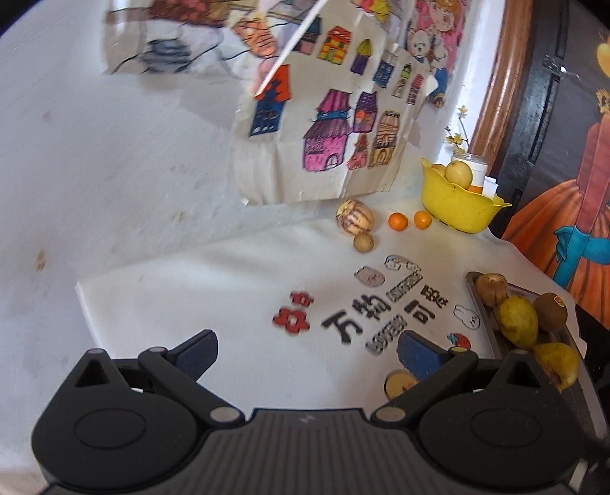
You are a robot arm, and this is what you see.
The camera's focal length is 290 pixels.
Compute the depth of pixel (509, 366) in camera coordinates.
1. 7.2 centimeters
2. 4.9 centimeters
1

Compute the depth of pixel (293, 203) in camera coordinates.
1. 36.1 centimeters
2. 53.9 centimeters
1

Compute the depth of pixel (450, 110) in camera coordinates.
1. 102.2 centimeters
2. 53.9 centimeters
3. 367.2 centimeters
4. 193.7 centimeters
2

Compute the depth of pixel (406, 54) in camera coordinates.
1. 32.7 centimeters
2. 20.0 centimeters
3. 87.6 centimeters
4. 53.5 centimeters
1

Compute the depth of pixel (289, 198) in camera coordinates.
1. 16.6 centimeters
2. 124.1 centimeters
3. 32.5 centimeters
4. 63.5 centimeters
3

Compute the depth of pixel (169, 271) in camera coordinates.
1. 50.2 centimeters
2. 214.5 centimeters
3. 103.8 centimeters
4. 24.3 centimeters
4

